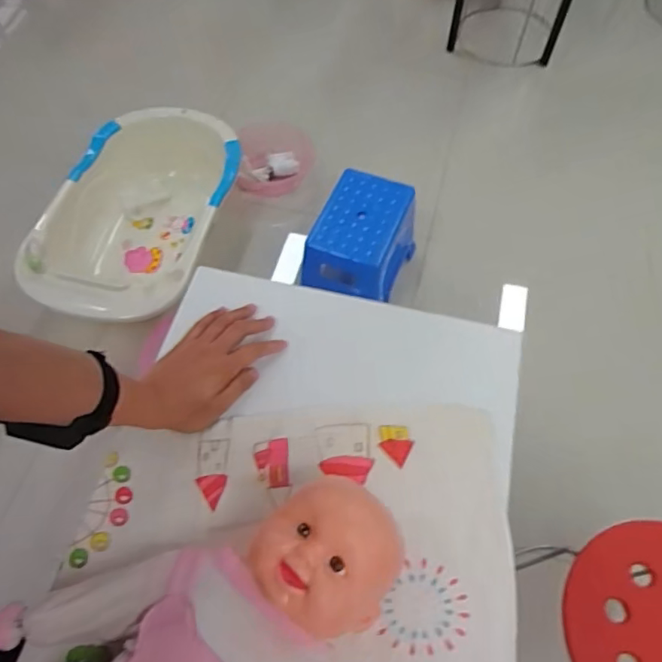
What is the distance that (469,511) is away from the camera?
552mm

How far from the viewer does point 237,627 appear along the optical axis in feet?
1.358

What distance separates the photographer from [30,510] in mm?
1345

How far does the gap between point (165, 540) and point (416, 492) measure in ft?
0.812

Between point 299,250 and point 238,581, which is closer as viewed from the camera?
point 238,581

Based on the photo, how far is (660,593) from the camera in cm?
80.2

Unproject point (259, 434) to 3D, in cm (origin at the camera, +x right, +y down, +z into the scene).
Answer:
(-7.6, 10.8, 58.1)

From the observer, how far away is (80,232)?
1574mm

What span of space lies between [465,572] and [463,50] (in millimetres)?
2119

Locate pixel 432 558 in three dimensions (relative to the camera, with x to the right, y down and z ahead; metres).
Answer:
(0.093, 0.210, 0.525)

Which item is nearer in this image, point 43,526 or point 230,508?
point 230,508

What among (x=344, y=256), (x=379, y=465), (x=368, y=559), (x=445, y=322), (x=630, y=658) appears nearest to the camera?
(x=368, y=559)

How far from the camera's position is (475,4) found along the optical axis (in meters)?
2.313

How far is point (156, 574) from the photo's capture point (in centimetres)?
45.8

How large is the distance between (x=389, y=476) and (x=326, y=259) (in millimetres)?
853

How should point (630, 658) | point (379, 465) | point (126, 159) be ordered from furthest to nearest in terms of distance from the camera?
1. point (126, 159)
2. point (630, 658)
3. point (379, 465)

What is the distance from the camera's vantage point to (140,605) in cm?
44.3

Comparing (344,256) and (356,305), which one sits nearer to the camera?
(356,305)

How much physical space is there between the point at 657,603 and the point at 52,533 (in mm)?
1278

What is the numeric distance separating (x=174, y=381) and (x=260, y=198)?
1220 millimetres

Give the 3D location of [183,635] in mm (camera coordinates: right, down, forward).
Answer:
(-111, 228, 414)

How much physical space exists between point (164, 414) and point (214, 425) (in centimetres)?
5.7

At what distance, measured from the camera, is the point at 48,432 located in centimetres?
49.7
